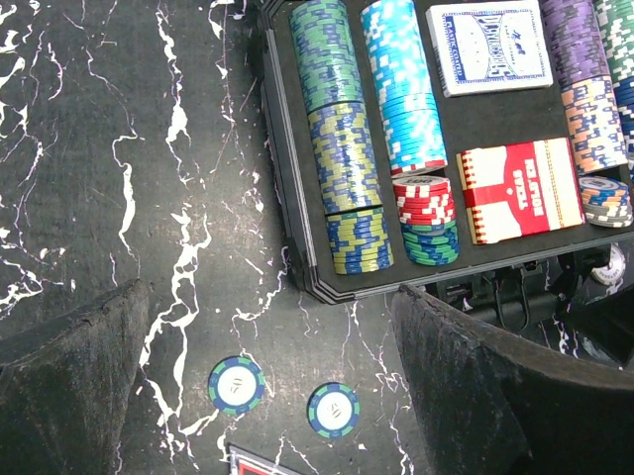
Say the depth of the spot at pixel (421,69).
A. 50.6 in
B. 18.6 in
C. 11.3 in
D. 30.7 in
C

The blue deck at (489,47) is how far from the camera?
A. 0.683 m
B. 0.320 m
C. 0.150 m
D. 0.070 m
B

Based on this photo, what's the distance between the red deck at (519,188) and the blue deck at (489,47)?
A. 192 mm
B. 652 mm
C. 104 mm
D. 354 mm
C

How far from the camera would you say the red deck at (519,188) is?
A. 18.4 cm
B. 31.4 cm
B

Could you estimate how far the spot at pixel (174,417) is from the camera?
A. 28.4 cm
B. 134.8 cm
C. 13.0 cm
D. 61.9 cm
A

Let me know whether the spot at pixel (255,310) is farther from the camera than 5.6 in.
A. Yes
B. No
A

